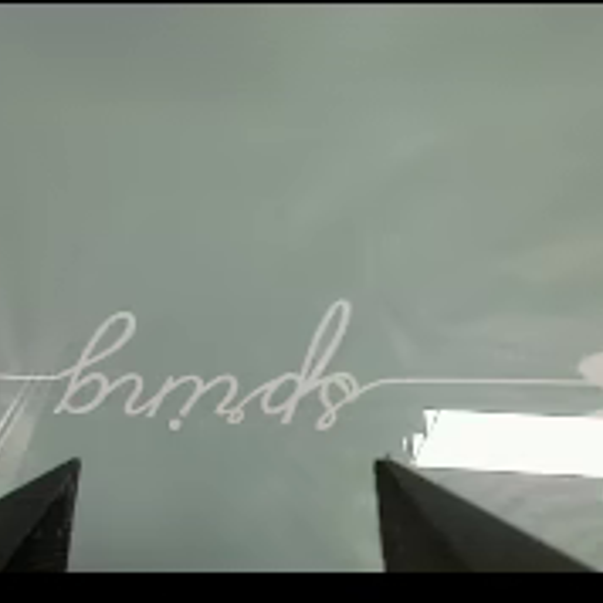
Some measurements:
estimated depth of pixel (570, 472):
26.5 centimeters
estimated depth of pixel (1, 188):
22.5 centimeters
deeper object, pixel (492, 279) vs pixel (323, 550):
Pixel (323, 550)
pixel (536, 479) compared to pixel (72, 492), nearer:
Pixel (72, 492)
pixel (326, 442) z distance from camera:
26.2 centimeters
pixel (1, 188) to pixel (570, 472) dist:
20.3 centimeters
